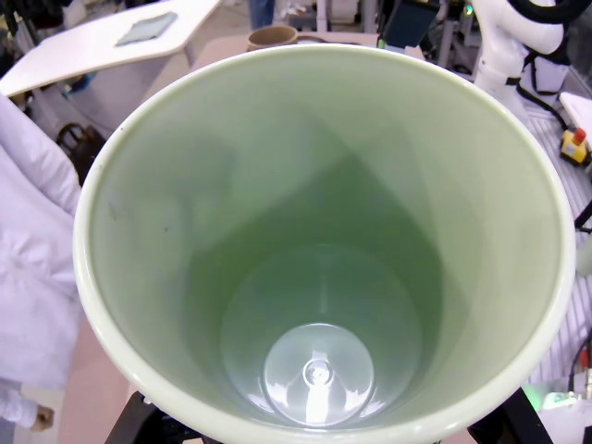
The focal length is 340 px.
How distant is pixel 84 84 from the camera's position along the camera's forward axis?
8.640 ft

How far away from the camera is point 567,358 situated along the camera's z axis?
0.462 meters

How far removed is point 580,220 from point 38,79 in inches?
71.19

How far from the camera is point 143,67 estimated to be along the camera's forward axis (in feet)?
8.584

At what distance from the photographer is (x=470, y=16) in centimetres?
228.5

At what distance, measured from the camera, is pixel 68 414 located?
1.144ft

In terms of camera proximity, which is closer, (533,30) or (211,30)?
(533,30)

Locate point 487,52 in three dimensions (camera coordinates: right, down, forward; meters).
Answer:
(0.464, -0.422, 0.642)

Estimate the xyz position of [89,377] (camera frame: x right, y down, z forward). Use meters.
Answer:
(-0.294, 0.215, 0.382)

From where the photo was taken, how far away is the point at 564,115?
799mm

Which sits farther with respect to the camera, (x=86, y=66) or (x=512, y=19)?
(x=86, y=66)

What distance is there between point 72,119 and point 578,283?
10.088 ft

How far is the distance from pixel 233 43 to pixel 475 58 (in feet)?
8.187

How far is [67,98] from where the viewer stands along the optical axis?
8.190 ft

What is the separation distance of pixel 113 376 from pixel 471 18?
3.366 metres

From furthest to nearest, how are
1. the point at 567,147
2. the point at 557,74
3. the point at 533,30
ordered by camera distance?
1. the point at 557,74
2. the point at 567,147
3. the point at 533,30

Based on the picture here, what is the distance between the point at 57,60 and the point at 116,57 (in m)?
0.435

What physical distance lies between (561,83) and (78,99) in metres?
3.924

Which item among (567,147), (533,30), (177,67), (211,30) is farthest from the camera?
(211,30)

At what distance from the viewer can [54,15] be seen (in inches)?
76.32

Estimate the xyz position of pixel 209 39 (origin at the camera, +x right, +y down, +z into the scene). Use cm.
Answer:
(-80.5, -175.0, 273.5)

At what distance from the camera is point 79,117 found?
2.196m
